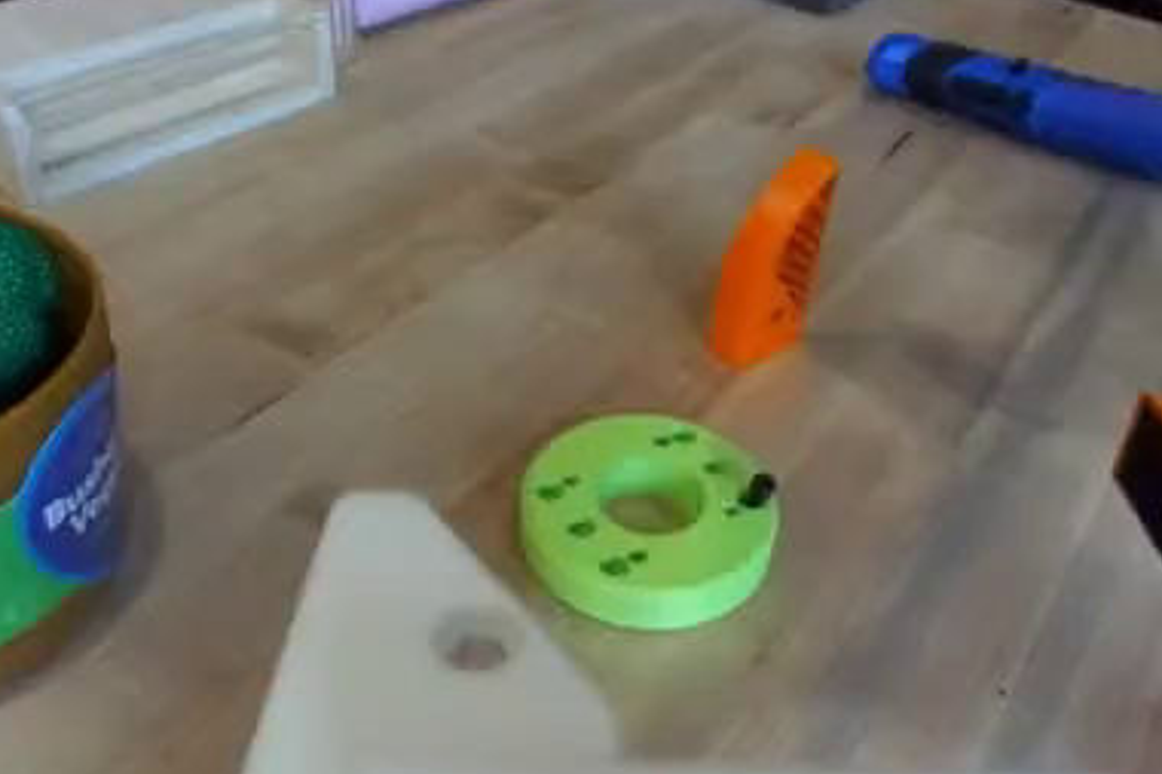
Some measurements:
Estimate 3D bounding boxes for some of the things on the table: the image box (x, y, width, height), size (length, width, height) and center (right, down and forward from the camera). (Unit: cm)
lime green plastic ring: [520, 416, 260, 214]; [8.5, 7.7, 2.2]; [2.2, 4.8, 38.1] cm

